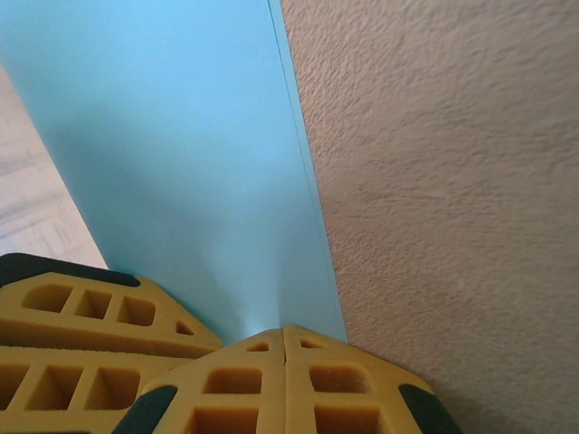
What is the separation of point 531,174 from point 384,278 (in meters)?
0.028

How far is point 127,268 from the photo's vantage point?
12.2cm

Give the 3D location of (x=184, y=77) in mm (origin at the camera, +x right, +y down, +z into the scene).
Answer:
(-20, -27, 69)

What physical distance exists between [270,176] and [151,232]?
0.053m

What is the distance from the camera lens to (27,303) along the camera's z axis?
0.303 ft

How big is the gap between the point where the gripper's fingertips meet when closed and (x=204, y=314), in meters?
0.031

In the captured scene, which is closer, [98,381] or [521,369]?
[521,369]

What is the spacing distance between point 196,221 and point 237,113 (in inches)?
1.34

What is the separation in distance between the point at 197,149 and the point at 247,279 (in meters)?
0.033

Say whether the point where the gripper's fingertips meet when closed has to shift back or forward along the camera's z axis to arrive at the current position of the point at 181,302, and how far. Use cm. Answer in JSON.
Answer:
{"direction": "forward", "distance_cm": 2.1}

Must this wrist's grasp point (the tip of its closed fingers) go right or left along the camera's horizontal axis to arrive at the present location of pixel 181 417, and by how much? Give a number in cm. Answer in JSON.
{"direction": "left", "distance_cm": 1.7}

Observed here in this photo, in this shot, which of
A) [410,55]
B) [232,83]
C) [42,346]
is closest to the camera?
[410,55]

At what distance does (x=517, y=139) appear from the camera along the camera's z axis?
0.038 metres

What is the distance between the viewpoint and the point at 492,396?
0.181 feet

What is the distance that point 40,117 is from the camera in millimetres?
101

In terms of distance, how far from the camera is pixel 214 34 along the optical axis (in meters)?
0.060

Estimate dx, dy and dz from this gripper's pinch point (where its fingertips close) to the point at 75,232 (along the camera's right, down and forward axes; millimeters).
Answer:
(-125, -23, 113)

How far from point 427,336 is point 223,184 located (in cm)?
4.9

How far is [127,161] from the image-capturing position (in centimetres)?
9.2

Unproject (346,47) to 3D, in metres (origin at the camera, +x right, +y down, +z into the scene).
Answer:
(0.008, -0.022, 0.047)

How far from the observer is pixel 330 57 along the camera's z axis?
1.93 inches

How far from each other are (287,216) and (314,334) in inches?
1.29

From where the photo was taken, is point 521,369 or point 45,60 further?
point 45,60

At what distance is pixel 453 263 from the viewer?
5.0cm

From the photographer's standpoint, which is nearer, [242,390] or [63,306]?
[242,390]

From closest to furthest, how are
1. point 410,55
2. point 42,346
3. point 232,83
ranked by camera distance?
point 410,55
point 232,83
point 42,346

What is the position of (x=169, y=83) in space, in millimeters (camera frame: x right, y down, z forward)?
(-24, -27, 72)
